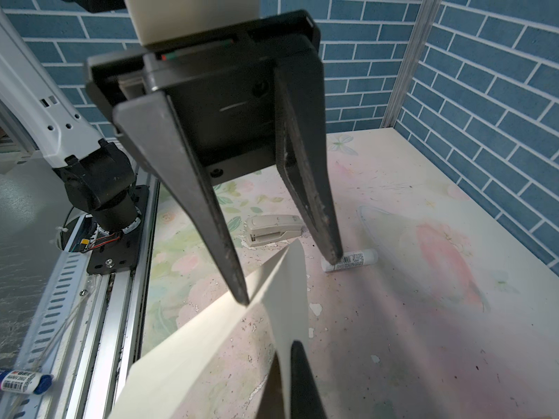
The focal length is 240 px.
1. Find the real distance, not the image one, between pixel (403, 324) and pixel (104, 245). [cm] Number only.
50.5
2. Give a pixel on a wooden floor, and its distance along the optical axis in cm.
Not in the image
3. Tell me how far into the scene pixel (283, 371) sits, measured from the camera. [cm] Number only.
7.4
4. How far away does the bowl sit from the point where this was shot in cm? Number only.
Bowl not found
